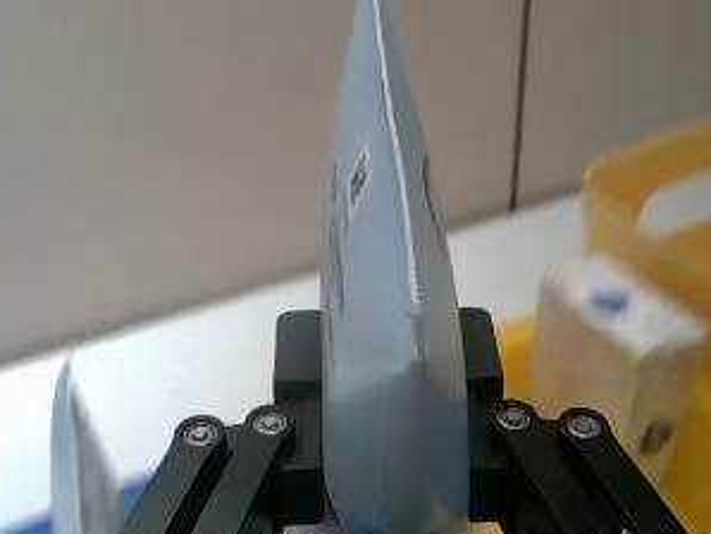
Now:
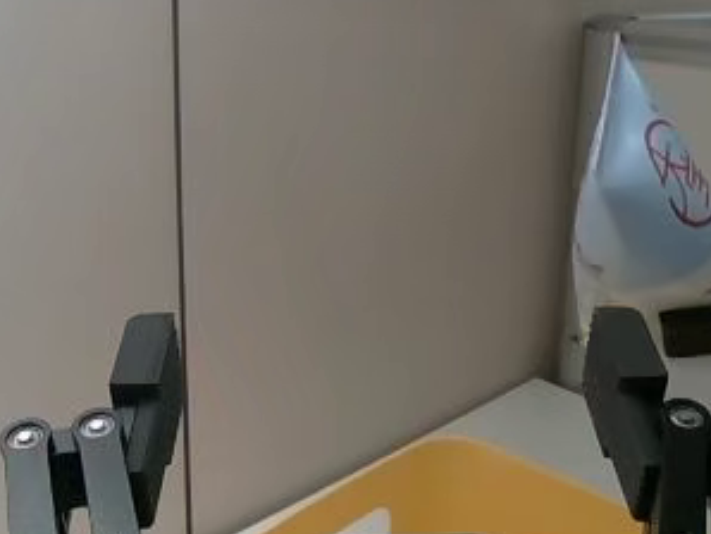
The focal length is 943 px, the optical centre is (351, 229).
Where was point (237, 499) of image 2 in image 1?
[562, 167]
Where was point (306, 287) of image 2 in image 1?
out of view
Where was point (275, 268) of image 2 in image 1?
out of view
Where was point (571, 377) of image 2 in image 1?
out of view
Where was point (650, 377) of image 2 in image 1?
on the gripper
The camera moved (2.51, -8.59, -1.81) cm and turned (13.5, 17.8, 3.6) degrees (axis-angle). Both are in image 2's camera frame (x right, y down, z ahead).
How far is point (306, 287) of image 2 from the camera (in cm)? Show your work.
Match in image 1: out of view, so can't triangulate
Estimated depth ≈ 68.0 cm
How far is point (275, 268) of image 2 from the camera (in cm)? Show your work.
Match in image 1: out of view, so can't triangulate
Estimated depth ≈ 65.1 cm
